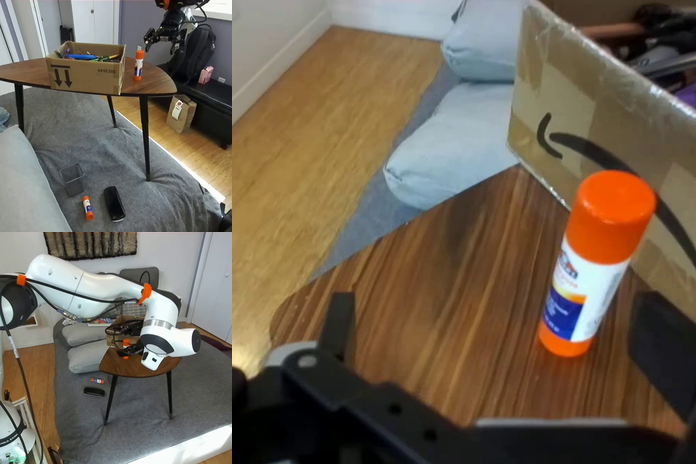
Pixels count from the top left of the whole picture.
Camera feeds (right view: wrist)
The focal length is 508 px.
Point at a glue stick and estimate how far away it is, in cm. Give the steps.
Location: (586, 278)
Edges: (560, 248), (622, 277)
Span in pixels = √((622 - 560)² + (277 - 248)²) = 68 px
Real span ≈ 2.5 cm
Depth = focal length · real span / span in pixels = 508 · 2.5 / 68 = 18.7 cm
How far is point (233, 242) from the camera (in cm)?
168.6
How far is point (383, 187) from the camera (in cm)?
110.7
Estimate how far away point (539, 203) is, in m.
0.322
